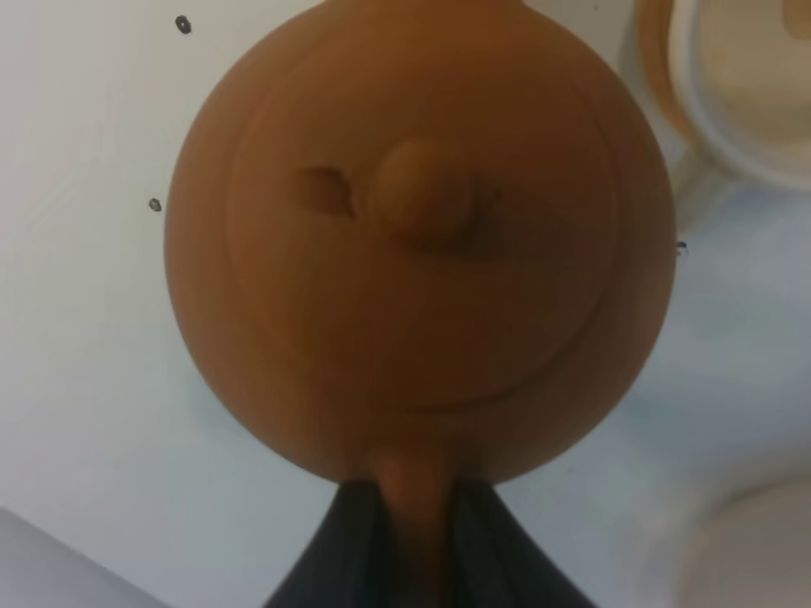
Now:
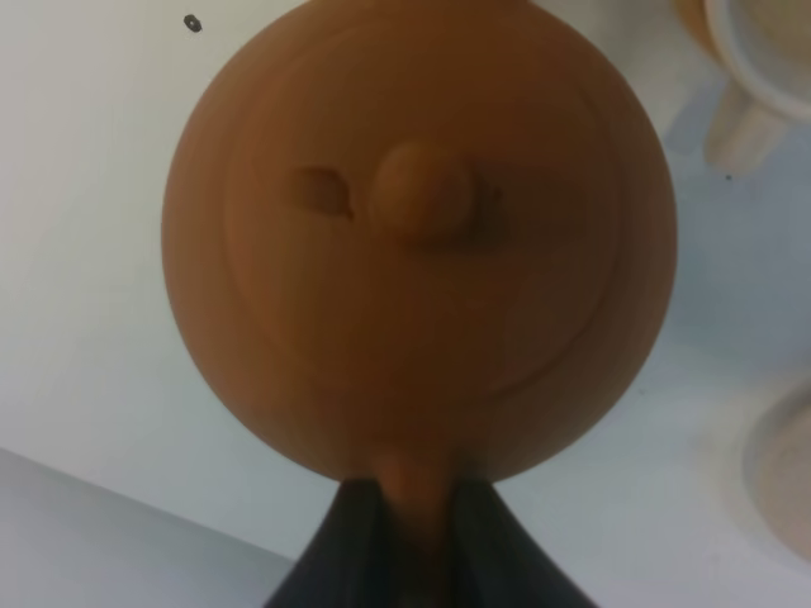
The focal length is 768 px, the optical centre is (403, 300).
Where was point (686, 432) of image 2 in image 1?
[607, 528]
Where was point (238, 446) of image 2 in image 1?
[145, 477]
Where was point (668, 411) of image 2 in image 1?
[592, 501]
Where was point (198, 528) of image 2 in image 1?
[85, 566]
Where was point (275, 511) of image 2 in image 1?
[170, 558]
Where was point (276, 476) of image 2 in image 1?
[179, 518]
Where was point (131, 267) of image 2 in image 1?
[72, 263]
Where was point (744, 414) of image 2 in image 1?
[667, 516]
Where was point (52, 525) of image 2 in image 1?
out of view
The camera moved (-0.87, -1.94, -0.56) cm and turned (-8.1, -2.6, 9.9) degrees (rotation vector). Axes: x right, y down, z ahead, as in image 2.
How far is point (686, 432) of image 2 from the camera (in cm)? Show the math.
In image 1: (607, 528)
Lens distortion: small
Corrected for the turn = (607, 528) rotated by (8.1, 2.6, -9.9) degrees = (665, 376)
Parallax in y = 376 − 432 = -56 px
Pixels from centre = 376 − 300 = 76 px
Depth = (focal length × move down − pixels from centre × move ahead) ÷ parallax = (768 × (-1.94) − 76 × (-0.56)) ÷ (-56) = (-1489.92 − (-42.56)) ÷ (-56) = -1447.36 ÷ (-56) = 25.8 cm
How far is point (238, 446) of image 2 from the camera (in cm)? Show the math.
In image 1: (145, 477)
Lens distortion: small
Corrected for the turn = (145, 477) rotated by (8.1, 2.6, -9.9) degrees = (213, 401)
Parallax in y = 401 − 446 = -45 px
Pixels from centre = 401 − 300 = 101 px
Depth = (focal length × move down − pixels from centre × move ahead) ÷ parallax = (768 × (-1.94) − 101 × (-0.56)) ÷ (-45) = (-1489.92 − (-56.56)) ÷ (-45) = -1433.36 ÷ (-45) = 31.9 cm
